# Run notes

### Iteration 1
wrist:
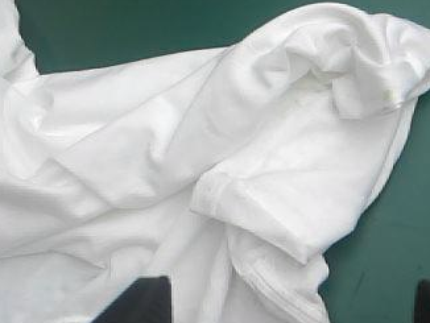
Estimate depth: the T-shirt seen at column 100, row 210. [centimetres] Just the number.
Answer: 45
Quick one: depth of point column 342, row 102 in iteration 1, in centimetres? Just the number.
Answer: 39

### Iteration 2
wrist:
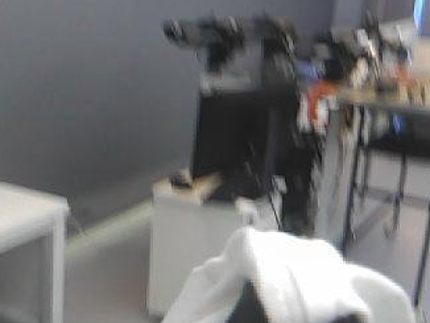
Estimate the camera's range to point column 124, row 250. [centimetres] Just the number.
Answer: 325

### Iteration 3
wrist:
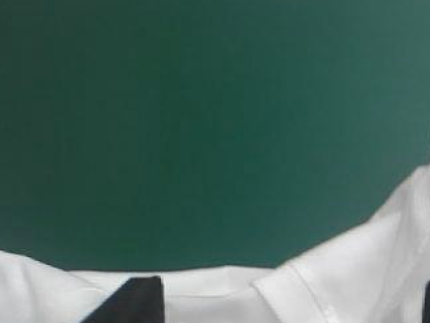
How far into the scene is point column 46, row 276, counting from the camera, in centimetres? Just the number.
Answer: 39
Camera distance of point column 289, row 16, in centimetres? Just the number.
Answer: 40
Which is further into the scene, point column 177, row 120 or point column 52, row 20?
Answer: point column 52, row 20
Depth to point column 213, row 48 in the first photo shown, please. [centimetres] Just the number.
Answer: 47
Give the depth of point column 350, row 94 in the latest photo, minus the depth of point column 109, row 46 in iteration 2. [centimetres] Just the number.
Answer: -292
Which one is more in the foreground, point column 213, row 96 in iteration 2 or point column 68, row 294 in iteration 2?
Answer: point column 213, row 96 in iteration 2
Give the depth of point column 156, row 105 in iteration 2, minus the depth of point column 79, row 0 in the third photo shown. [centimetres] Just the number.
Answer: 331
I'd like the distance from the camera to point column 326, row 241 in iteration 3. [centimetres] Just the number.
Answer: 35
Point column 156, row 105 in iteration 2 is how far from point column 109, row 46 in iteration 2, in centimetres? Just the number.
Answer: 57
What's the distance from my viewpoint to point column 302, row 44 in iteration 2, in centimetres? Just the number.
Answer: 323
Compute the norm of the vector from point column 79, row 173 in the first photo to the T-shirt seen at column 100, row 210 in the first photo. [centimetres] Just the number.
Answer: 3
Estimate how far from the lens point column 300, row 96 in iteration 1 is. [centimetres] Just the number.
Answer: 40
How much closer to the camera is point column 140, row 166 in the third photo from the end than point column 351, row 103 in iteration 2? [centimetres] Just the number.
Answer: 224
